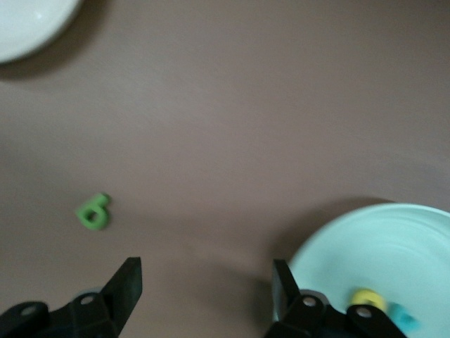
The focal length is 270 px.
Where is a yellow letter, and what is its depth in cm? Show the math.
Location: (368, 298)
Edges: (352, 295), (386, 302)
Span in pixels = √((386 - 352)² + (302 - 295)²) = 35 px
Physical span ≈ 3.1 cm
Distance from the camera = focal length × physical span / span in pixels = 270 × 3.1 / 35 = 23.9 cm
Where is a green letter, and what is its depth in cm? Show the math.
Location: (93, 211)
Edges: (89, 200), (106, 226)
Span in pixels = √((106 - 89)² + (226 - 200)²) = 31 px
Physical span ≈ 2.9 cm
Distance from the camera = focal length × physical span / span in pixels = 270 × 2.9 / 31 = 25.3 cm
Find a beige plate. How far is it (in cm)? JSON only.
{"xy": [24, 20], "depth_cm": 24.9}
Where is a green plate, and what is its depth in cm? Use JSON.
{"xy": [393, 239], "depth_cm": 23.6}
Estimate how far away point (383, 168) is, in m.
0.24
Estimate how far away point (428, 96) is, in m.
0.24
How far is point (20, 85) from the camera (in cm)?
25.7
